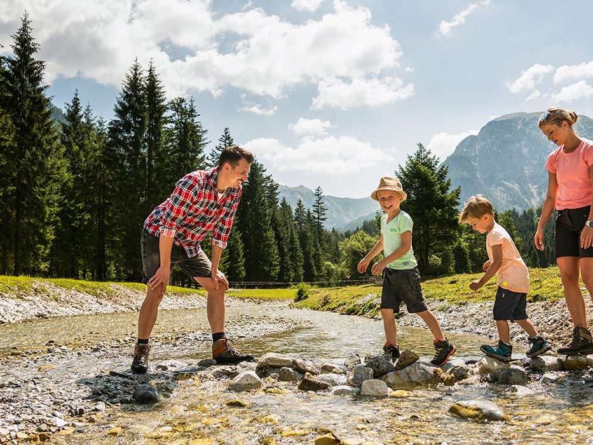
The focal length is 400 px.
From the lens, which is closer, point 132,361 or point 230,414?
point 230,414

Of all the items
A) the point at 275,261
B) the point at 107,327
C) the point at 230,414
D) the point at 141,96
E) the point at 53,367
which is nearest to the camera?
the point at 230,414

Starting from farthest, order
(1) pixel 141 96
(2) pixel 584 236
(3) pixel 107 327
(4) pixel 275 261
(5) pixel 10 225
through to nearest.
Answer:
(4) pixel 275 261 > (1) pixel 141 96 > (5) pixel 10 225 > (3) pixel 107 327 > (2) pixel 584 236

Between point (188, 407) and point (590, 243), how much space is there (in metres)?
4.81

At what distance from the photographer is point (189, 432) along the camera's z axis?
10.5ft

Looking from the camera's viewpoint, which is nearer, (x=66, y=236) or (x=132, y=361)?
(x=132, y=361)

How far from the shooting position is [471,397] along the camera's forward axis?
12.9 feet

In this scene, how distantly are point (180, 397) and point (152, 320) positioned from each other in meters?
1.42

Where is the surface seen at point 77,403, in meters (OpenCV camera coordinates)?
(-2.05, 1.70, 3.87)

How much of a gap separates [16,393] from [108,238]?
1450 inches

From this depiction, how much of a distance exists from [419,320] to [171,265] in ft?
29.7

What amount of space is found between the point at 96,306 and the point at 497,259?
2008cm

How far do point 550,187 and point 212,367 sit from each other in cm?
534

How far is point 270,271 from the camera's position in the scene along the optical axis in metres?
62.6

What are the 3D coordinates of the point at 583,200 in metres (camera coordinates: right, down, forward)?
(3.62, -0.27, 4.83)

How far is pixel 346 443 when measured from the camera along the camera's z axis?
9.14 ft

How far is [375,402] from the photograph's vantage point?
392 cm

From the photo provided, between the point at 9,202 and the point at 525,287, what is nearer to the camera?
the point at 525,287

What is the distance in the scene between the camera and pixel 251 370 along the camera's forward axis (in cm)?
521

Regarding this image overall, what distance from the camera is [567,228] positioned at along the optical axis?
501cm

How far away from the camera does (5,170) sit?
29.3 m

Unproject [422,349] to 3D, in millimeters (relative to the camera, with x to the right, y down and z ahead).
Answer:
(2261, 2271, 7023)

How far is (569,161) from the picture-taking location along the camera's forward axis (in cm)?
495
